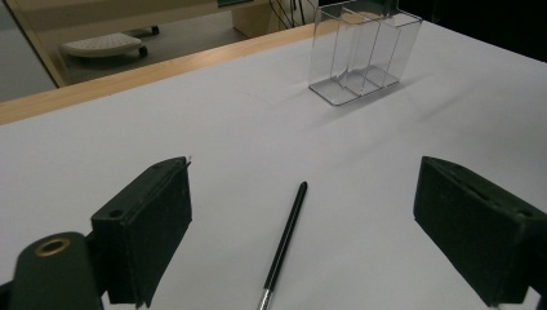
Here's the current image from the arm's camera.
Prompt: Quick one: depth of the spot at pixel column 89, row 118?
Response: Its depth is about 32.6 cm.

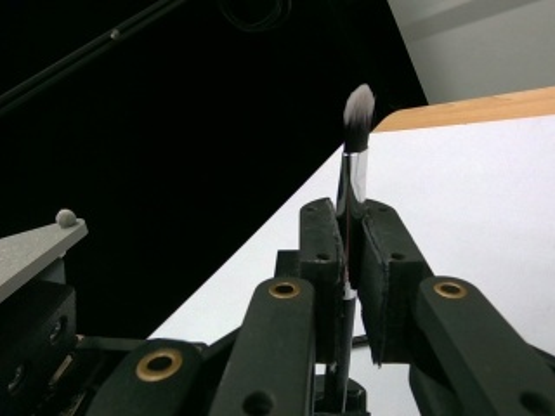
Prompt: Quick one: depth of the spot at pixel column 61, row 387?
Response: Its depth is about 13.4 cm.

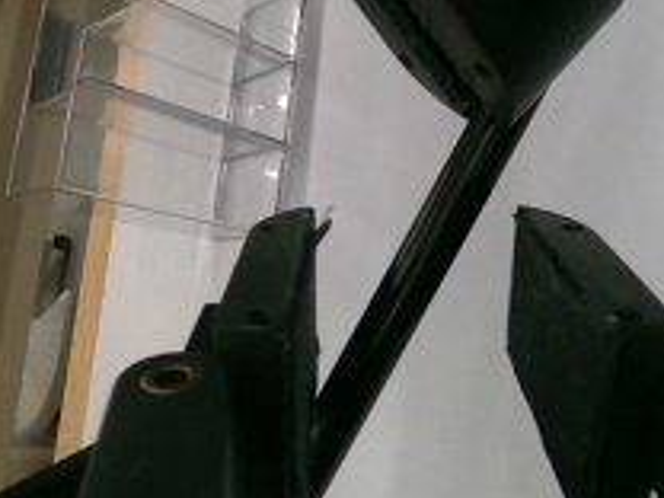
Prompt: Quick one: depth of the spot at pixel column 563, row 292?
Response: Its depth is about 8.2 cm.

